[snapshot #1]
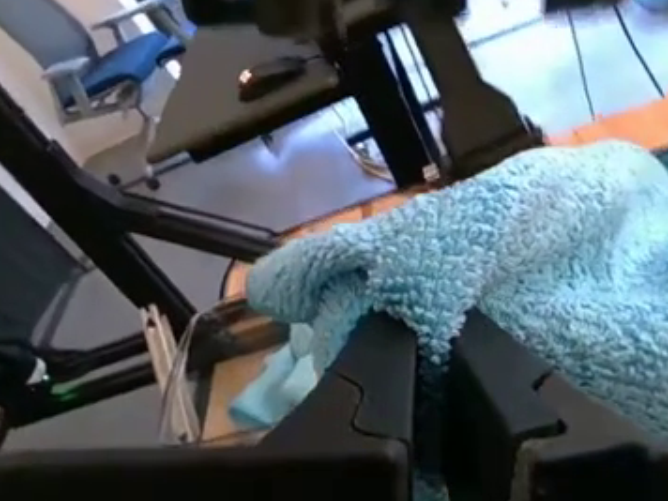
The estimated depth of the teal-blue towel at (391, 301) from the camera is 9.0 cm.
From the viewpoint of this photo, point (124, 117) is 353.1 cm away.
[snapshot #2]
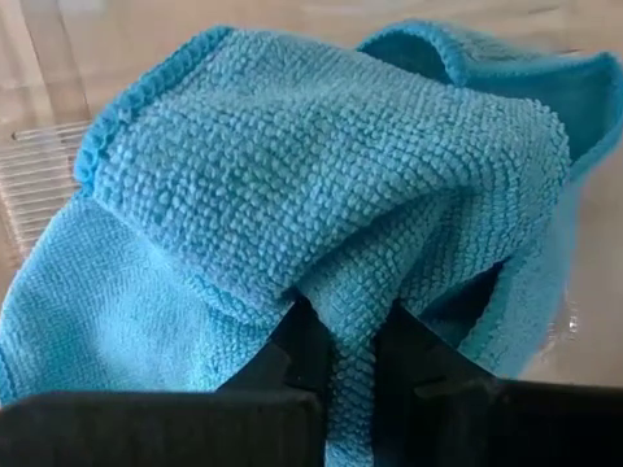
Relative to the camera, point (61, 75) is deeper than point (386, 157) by 6.0 cm.
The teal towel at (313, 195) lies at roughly 8.1 cm from the camera.
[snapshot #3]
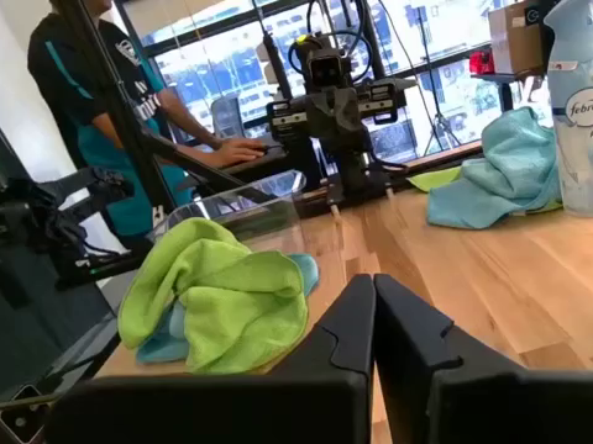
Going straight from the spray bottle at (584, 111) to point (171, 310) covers 51.5 cm.
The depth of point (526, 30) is 209.4 cm.
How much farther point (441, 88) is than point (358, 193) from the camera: 275.4 cm.
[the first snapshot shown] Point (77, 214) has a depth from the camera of 56.1 cm.
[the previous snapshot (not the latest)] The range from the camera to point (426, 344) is 7.4 cm.
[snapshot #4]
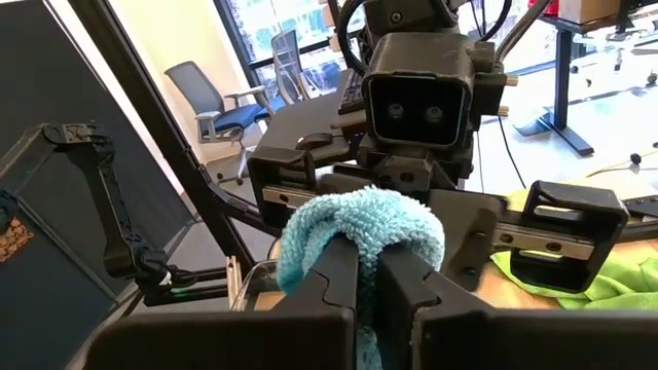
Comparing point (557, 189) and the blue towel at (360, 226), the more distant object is point (557, 189).
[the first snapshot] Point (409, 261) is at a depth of 9.1 cm.
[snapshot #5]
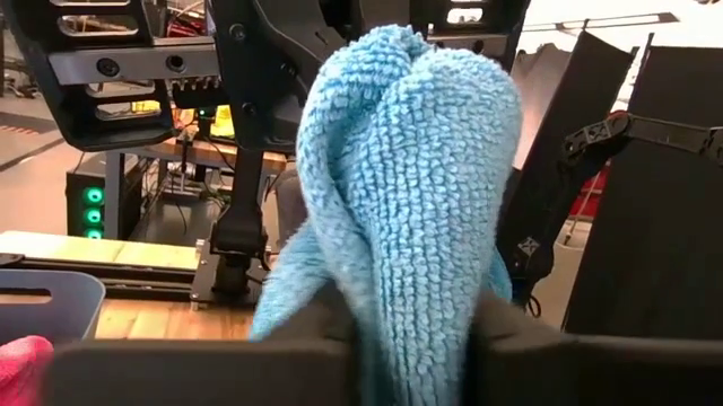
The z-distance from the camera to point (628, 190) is 187.5 cm.
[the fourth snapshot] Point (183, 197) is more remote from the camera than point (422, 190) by 270.7 cm.
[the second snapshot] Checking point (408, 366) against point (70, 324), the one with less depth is point (408, 366).
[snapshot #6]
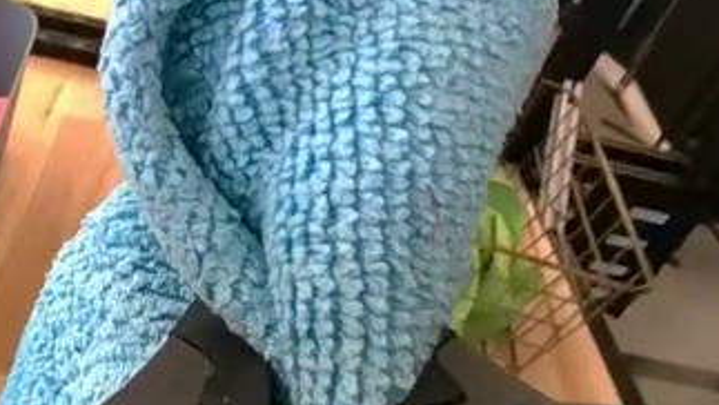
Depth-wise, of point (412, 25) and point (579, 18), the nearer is point (412, 25).
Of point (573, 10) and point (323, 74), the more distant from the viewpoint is point (573, 10).
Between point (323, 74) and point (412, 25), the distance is 1.1 cm.
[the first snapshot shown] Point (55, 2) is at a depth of 305.0 cm.
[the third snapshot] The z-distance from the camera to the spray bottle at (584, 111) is 39.0 cm.
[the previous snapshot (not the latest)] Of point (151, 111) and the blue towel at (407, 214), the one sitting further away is point (151, 111).
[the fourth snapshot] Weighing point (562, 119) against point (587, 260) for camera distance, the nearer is point (587, 260).
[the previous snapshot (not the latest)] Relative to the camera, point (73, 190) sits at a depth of 189.5 cm.
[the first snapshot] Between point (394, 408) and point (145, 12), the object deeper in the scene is point (145, 12).
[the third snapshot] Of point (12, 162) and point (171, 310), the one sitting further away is point (12, 162).
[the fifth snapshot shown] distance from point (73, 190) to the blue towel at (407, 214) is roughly 237.9 cm
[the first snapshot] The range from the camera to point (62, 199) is 55.0 cm.
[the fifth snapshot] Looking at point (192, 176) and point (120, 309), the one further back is point (192, 176).
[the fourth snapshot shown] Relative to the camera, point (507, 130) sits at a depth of 270.2 cm.
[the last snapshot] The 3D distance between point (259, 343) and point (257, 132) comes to 2.4 cm.
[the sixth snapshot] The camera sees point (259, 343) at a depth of 7.3 cm.
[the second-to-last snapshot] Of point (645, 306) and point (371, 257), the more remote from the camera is point (645, 306).
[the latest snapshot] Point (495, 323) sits 60.6 cm from the camera.
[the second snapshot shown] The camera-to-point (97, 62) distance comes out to 14.1 cm.
